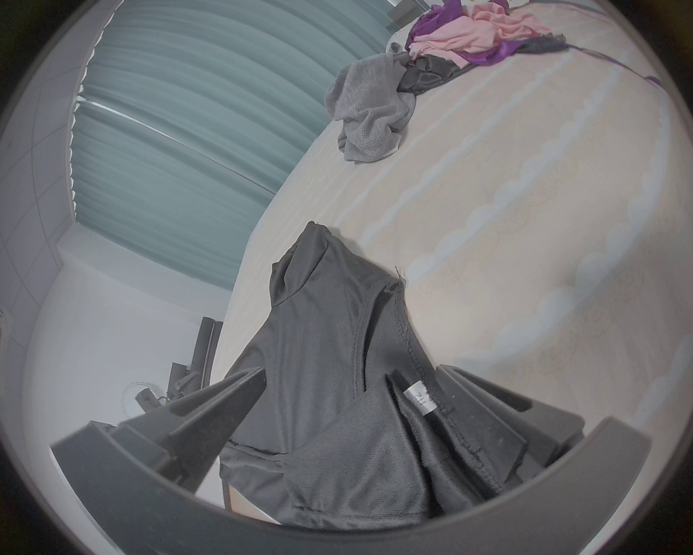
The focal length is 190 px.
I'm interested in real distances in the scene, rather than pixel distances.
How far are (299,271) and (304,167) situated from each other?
668mm

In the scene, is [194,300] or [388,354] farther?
[194,300]

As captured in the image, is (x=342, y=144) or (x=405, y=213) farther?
(x=342, y=144)

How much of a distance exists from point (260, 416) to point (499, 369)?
1.027ft

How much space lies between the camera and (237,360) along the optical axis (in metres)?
0.403

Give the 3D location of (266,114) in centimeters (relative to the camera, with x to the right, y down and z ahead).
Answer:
(-55.8, -114.5, 99.4)

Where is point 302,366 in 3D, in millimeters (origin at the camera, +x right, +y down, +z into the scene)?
(-50, 101, 197)

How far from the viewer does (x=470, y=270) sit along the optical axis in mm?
108

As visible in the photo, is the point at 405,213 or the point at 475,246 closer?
the point at 475,246

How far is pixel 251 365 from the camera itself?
32.2 centimetres

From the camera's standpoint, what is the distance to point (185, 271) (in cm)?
197.5

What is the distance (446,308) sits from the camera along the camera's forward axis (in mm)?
113

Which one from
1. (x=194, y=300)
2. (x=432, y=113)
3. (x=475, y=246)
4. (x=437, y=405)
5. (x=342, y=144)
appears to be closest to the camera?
(x=437, y=405)

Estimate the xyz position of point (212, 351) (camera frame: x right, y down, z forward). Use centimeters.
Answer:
(-152.4, 84.6, 177.3)

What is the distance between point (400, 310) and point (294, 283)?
0.189 m

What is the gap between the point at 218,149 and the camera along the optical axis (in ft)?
3.583

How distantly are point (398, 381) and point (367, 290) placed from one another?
0.072 meters

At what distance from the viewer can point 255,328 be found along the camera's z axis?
39.2 cm

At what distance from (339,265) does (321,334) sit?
7.5 cm

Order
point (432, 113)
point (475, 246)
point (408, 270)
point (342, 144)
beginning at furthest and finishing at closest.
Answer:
1. point (342, 144)
2. point (432, 113)
3. point (408, 270)
4. point (475, 246)

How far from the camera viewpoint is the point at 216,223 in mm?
1586

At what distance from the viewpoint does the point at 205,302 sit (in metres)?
2.061

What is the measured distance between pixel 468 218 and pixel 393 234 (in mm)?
69
